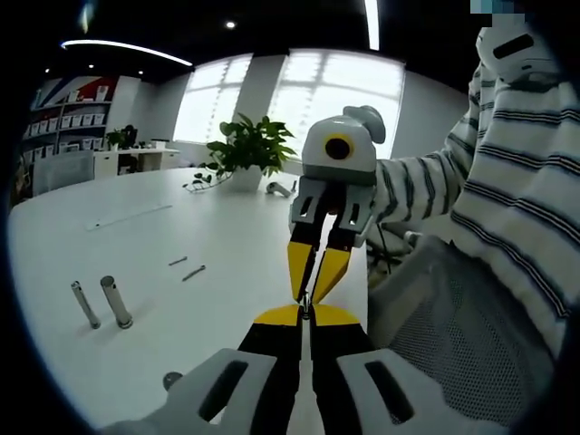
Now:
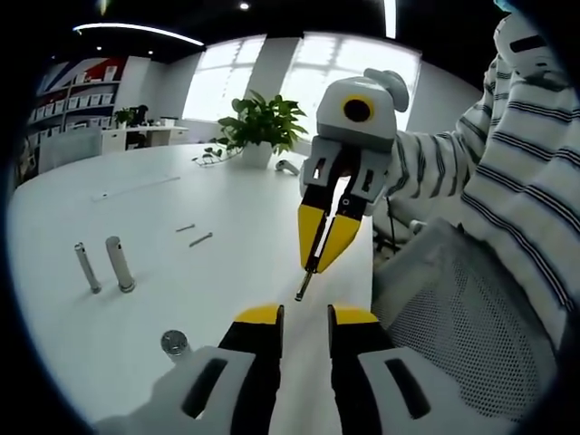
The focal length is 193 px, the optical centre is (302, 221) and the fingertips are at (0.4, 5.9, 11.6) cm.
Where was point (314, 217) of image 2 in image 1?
[302, 253]
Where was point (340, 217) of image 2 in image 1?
[330, 250]
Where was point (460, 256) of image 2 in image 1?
[455, 273]
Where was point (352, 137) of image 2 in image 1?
[336, 174]
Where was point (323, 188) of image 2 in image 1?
[311, 225]
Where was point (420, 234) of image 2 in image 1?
[414, 252]
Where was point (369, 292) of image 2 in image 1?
[364, 315]
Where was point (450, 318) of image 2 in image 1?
[448, 334]
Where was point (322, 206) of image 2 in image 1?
[310, 242]
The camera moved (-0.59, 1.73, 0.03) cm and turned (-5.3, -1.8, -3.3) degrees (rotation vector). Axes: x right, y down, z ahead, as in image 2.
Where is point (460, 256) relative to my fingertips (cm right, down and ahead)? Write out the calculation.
Same point in image 1: (455, 273)
Lens distortion: too large to triangulate
Depth by eye ≈ 19.7 cm
Right of the camera ≈ 22.1 cm
Down from the camera ≈ 4.8 cm
From the fingertips = (right, down, depth) − fingertips = (22.1, 4.8, 19.7) − (0.4, 5.9, 11.6) = (21.7, -1.1, 8.1) cm
Is that point where the fingertips would close? no
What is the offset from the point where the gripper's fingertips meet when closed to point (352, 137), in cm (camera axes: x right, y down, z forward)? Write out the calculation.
Same point in image 1: (336, 174)
Lens distortion: too large to triangulate
Depth by eye ≈ 16.3 cm
Right of the camera ≈ 4.7 cm
Down from the camera ≈ -7.8 cm
From the fingertips = (right, down, depth) − fingertips = (4.7, -7.8, 16.3) − (0.4, 5.9, 11.6) = (4.3, -13.7, 4.7) cm
Is that point where the fingertips would close? no
